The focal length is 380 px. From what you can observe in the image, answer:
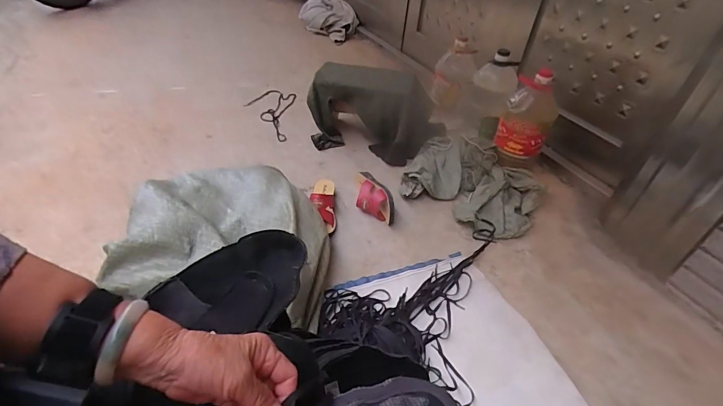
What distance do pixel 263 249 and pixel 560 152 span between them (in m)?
1.210

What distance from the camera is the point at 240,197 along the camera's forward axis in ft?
3.177

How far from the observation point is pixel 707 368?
0.832 meters

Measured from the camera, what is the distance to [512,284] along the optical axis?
0.969m

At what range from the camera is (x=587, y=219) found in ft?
3.831

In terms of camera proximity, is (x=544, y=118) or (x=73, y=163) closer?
(x=544, y=118)

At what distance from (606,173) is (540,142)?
0.825ft

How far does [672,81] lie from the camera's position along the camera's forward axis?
103.9 centimetres

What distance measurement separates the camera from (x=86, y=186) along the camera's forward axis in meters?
1.243

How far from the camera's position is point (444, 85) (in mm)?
1493

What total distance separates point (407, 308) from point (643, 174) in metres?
0.763

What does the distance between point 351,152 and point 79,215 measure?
890 mm

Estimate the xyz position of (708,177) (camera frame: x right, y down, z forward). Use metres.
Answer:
(0.834, -0.062, 0.908)

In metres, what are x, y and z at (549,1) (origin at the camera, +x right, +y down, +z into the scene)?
(0.661, -0.708, 1.327)

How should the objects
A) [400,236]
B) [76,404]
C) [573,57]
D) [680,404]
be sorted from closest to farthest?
[76,404] → [680,404] → [400,236] → [573,57]

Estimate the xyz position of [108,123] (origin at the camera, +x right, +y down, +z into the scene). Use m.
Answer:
(-0.978, -0.309, 1.462)

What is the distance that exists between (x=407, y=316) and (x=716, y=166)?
80.6 centimetres

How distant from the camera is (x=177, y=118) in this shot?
1560 millimetres

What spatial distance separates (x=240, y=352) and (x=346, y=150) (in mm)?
1121

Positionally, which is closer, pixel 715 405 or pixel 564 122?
pixel 715 405

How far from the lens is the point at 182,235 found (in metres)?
0.792

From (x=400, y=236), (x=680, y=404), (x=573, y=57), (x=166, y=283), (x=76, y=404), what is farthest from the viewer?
(x=573, y=57)

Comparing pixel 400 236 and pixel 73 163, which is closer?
pixel 400 236
